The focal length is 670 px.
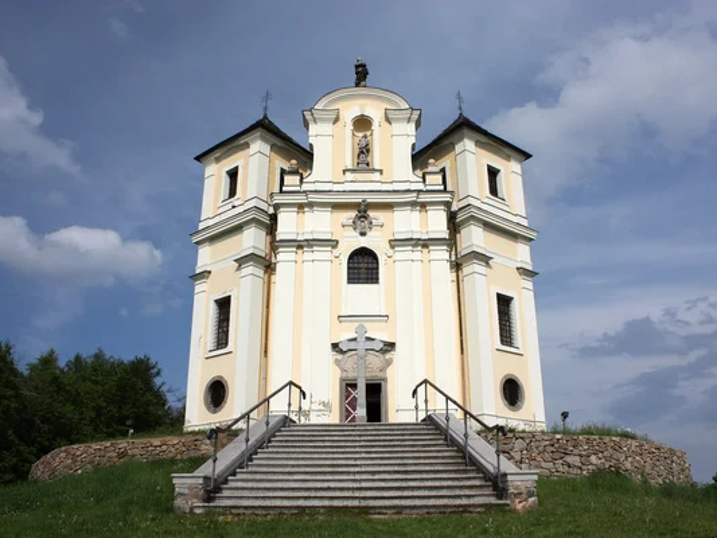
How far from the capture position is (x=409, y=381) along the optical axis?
19813 mm

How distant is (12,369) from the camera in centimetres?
3187

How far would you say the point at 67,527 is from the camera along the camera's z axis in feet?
32.4

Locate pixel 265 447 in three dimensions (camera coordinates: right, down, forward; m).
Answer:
(-1.91, 3.67, 13.90)

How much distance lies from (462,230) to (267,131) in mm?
7908

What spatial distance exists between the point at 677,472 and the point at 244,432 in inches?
451

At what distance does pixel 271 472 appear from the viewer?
12.3m

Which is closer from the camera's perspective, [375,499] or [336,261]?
[375,499]

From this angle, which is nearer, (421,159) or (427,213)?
(427,213)

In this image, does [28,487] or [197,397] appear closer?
[28,487]

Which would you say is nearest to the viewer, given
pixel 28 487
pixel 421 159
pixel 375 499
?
pixel 375 499

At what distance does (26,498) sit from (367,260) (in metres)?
11.8

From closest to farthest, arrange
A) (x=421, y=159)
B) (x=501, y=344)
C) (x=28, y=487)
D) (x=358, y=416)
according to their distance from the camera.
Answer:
(x=28, y=487)
(x=358, y=416)
(x=501, y=344)
(x=421, y=159)

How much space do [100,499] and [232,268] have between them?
11138 mm

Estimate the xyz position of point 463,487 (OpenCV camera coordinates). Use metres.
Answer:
(1.77, 3.69, 11.36)

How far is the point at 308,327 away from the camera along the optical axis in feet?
67.2

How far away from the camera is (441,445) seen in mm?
13725

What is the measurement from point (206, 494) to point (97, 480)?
15.4ft

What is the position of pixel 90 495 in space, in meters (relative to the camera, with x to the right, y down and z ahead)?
(-5.17, 4.38, 13.07)

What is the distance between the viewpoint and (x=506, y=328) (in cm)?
2271

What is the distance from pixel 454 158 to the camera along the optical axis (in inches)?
974

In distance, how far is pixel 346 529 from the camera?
929cm

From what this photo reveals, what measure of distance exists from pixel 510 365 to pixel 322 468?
10.9 m
